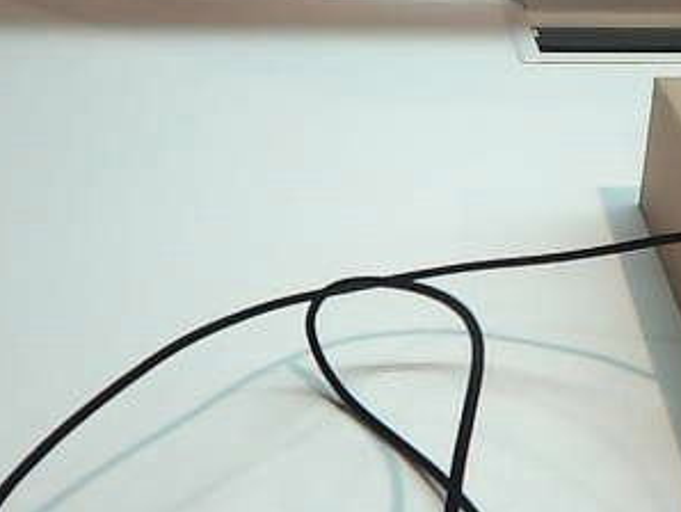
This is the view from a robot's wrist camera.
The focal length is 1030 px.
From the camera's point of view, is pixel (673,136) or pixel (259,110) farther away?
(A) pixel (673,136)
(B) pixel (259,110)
(B)

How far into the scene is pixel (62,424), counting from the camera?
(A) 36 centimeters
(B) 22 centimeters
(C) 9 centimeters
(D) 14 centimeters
(A)

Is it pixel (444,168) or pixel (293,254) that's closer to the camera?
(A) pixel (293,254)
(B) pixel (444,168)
(A)

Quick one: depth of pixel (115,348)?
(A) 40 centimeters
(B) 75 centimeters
(A)

